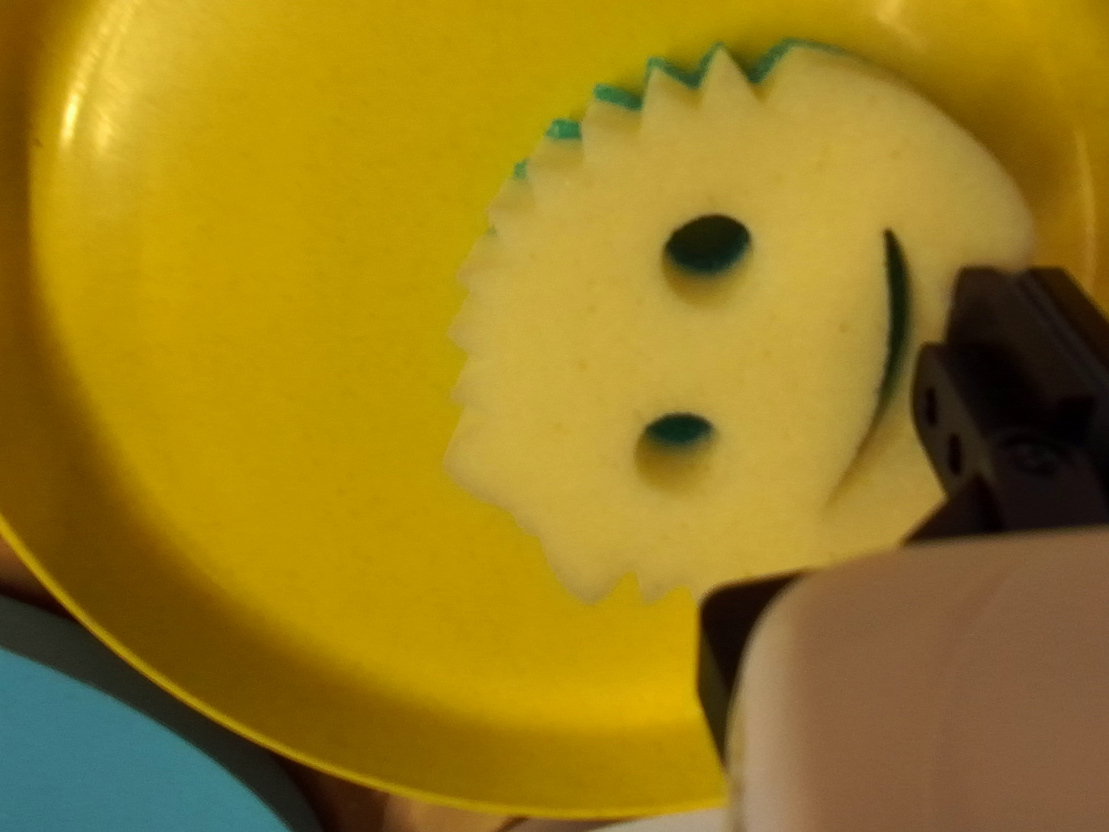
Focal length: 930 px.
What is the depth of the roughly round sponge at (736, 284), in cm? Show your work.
Physical size ~ 9.8 cm
Edge pixels: (630, 572), (824, 47)
Apparent size = sqrt((824 - 630)**2 + (572 - 47)**2) = 560 px
Depth = focal length * physical size / apparent size = 930 * 9.8 / 560 = 16.3 cm
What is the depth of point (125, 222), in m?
0.186
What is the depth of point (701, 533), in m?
0.172
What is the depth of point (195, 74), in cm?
17.3
